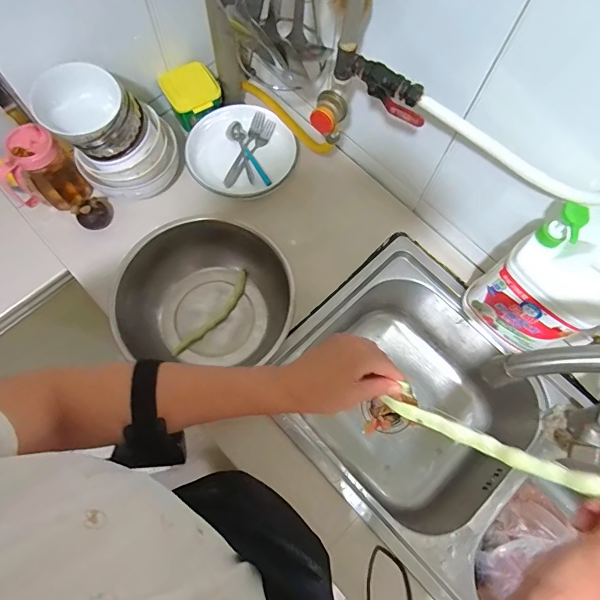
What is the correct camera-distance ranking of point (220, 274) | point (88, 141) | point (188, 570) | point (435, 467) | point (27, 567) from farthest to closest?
point (435, 467), point (220, 274), point (88, 141), point (188, 570), point (27, 567)

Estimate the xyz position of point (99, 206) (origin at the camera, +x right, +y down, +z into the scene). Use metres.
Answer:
(-0.349, -0.163, 0.728)

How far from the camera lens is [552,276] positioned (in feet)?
1.796

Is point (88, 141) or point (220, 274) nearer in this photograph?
point (88, 141)

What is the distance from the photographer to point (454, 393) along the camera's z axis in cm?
89.5

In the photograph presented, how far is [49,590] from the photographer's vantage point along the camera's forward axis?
205mm

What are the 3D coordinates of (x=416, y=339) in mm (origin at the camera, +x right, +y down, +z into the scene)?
(248, 85, 891)

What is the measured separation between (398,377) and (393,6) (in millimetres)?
499

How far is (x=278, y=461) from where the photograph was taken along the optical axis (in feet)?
2.163

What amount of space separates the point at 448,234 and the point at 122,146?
603mm

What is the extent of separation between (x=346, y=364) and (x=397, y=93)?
0.363 m

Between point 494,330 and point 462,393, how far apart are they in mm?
263

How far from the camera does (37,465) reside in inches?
10.99

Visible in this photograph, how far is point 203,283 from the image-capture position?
73.4cm

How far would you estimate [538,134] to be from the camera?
21.30 inches

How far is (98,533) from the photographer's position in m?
0.246

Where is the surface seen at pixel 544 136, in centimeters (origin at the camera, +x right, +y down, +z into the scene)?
(31.4, -21.0, 53.7)

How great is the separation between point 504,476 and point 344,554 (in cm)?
28.6

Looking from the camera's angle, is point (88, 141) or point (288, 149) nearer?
point (88, 141)

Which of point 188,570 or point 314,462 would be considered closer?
point 188,570

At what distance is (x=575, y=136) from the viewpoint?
507mm

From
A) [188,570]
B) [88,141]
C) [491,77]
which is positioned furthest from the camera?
[88,141]
